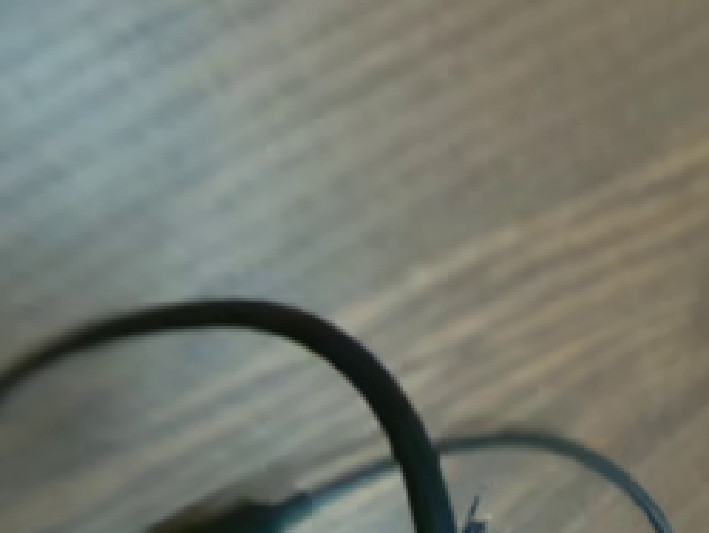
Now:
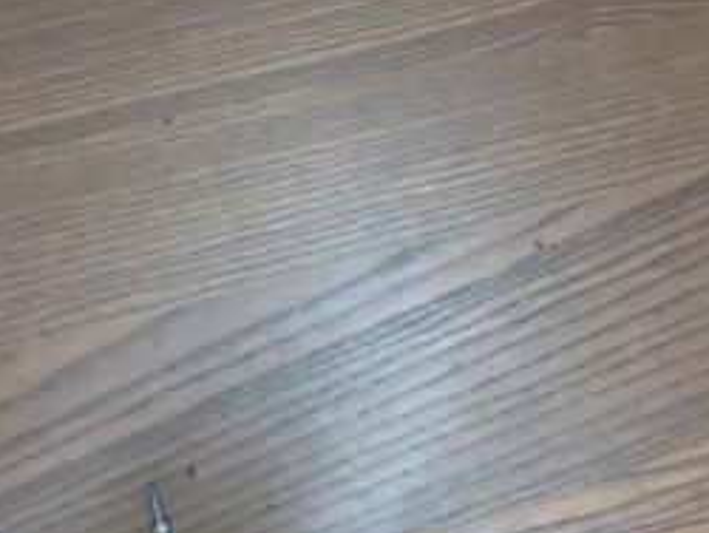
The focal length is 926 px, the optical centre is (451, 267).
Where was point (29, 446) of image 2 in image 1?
out of view
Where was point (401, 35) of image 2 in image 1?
out of view
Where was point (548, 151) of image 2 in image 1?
out of view
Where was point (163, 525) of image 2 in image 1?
out of view
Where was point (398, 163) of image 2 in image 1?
out of view
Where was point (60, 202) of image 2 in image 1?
out of view
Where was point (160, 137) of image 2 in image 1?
out of view
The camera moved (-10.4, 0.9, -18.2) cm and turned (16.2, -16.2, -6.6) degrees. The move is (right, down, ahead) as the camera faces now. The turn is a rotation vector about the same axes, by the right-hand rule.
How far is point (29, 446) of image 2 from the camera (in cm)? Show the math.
Match in image 1: out of view, so can't triangulate
Depth ≈ 36.0 cm
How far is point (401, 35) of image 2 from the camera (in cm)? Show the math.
Match in image 1: out of view, so can't triangulate
Depth ≈ 42.9 cm
